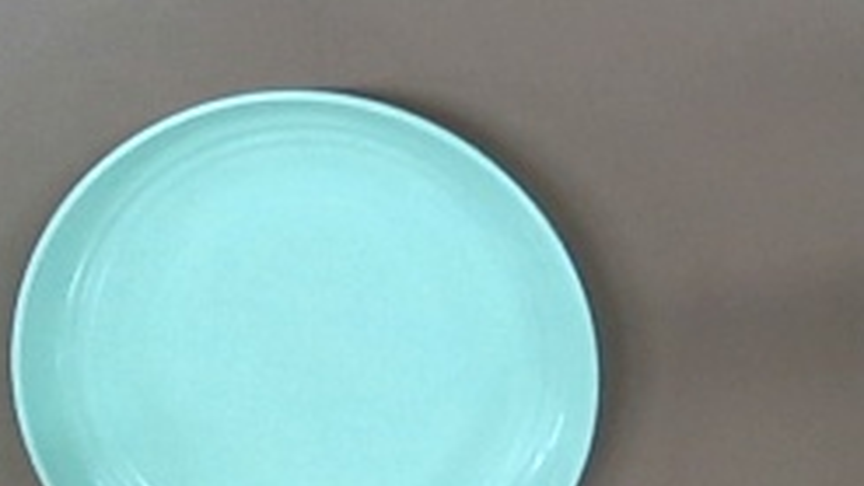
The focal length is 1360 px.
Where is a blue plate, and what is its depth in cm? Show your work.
Position in the image: (306, 333)
Opposite edges: (15, 368), (596, 368)
Apparent size = 596 - 15 = 581 px
Actual size: about 19.8 cm
Depth = focal length * actual size / apparent size = 1360 * 19.8 / 581 = 46.3 cm
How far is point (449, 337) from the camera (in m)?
0.473
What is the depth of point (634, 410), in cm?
48.2
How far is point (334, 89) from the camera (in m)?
0.459
